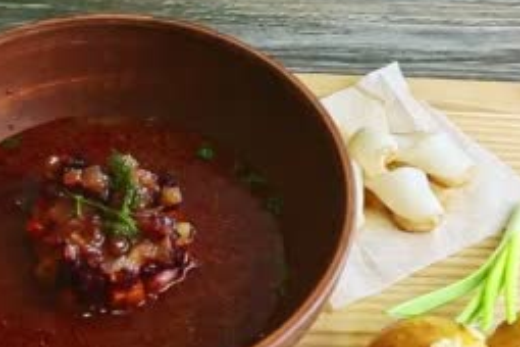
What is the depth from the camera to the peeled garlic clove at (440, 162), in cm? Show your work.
Edge pixels: (395, 135), (471, 176)
True size across the line of sight ≈ 4.1 cm
Apparent size = √((471 − 395)² + (176 − 135)²) = 86 px
Focal length ≈ 980 px
Distance from the camera = focal length × true size / apparent size = 980 × 4.1 / 86 = 46.7 cm
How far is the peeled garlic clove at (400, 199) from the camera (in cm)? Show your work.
Edge pixels: (386, 169), (436, 227)
True size across the line of sight ≈ 3.5 cm
Apparent size = √((436 − 386)² + (227 − 169)²) = 77 px
Distance from the camera = focal length × true size / apparent size = 980 × 3.5 / 77 = 44.5 cm
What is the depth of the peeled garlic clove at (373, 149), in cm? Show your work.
Edge pixels: (358, 129), (387, 169)
True size across the line of sight ≈ 2.3 cm
Apparent size = √((387 − 358)² + (169 − 129)²) = 49 px
Distance from the camera = focal length × true size / apparent size = 980 × 2.3 / 49 = 46.0 cm
